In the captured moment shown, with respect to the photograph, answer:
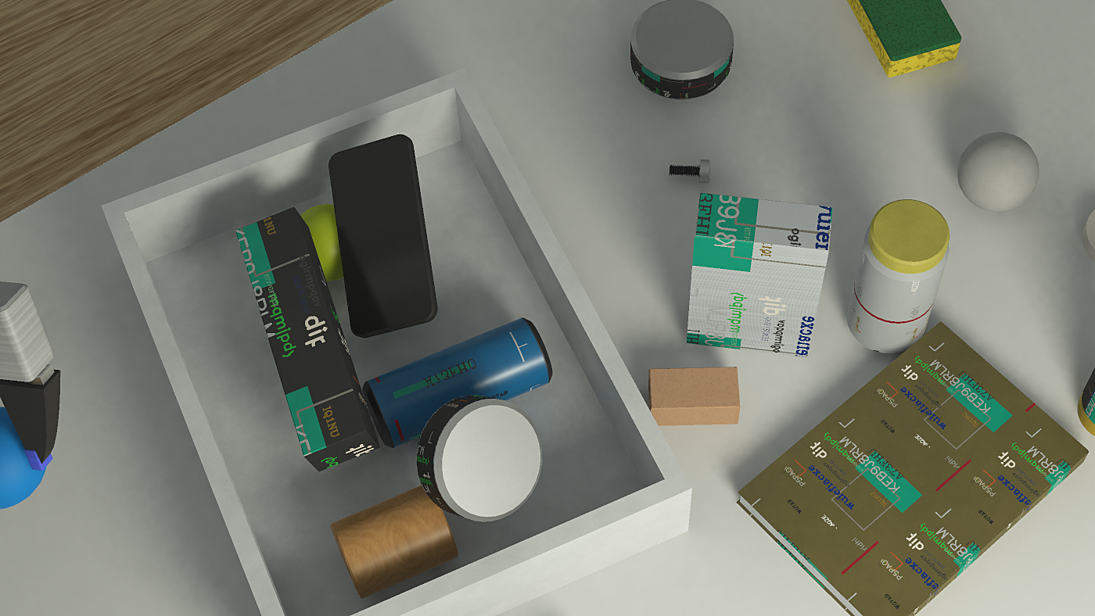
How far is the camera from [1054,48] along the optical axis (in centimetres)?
148.8

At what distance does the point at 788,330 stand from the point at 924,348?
4.13 inches

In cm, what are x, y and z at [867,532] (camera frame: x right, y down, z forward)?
(22.7, 15.9, 125.6)

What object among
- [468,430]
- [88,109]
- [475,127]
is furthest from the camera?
[88,109]

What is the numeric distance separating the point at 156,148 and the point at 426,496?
0.422m

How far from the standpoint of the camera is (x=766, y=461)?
4.288 ft

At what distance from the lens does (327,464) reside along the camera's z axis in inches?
49.79

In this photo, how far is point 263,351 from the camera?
1363mm

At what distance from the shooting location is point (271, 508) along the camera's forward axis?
129.8cm

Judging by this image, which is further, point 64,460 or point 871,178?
point 871,178

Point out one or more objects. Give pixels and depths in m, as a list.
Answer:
- cylinder (393, 541): 1.223 m
- can (681, 48): 1.456 m

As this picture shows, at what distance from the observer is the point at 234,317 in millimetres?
1379

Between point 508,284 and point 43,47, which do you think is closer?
point 508,284

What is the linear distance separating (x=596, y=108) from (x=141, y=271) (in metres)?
0.400

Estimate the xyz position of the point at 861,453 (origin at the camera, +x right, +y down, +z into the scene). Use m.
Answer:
(0.228, 0.105, 1.287)

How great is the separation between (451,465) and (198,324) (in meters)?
0.288

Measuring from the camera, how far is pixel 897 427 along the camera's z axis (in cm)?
129.6

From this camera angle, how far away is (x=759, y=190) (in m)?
1.426
